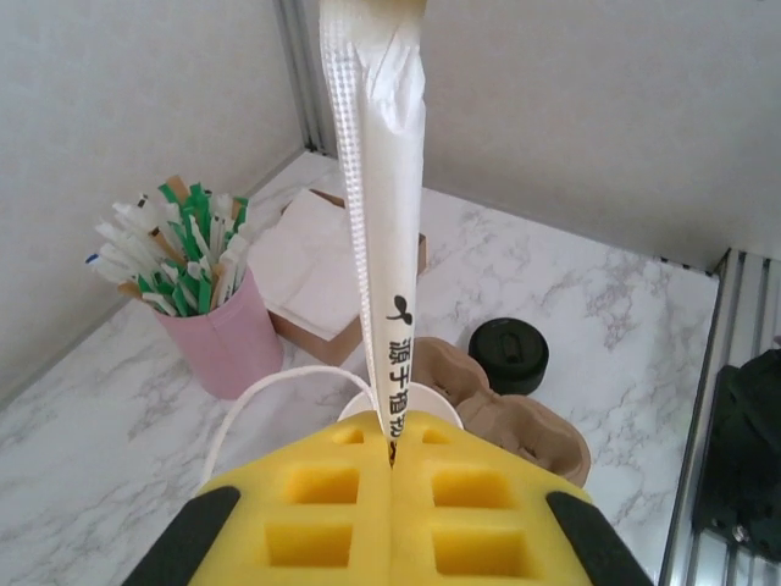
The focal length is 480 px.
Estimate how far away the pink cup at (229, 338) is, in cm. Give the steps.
True size ≈ 9.5 cm
Endpoints: (186, 359), (269, 321)
Size in the image = sqrt((269 - 186)^2 + (359 - 321)^2) = 91 px
Distance from the camera = focal length * true size / size in the image = 480 * 9.5 / 91 = 50.1 cm
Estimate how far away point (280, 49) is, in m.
0.789
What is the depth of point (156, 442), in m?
0.530
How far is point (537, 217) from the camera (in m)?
0.773
